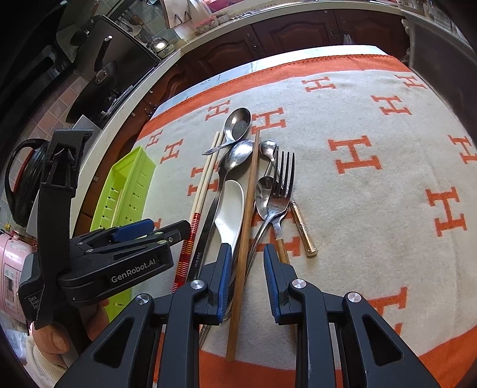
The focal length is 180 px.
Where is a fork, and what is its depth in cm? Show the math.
Position in the image: (280, 195)
Edge pixels: (266, 206), (288, 207)
Size in the image = √((288 − 266)² + (207 − 206)²) = 22 px
True size ≈ 1.9 cm
Depth = focal length × true size ÷ size in the image = 180 × 1.9 ÷ 22 = 15.5 cm
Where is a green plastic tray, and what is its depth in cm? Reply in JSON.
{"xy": [119, 206], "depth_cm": 21.2}
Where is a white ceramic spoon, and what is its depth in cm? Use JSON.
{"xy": [229, 217], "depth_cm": 17.8}
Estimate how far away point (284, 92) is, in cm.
23.9
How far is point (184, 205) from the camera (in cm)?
22.1
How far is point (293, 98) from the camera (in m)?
0.226
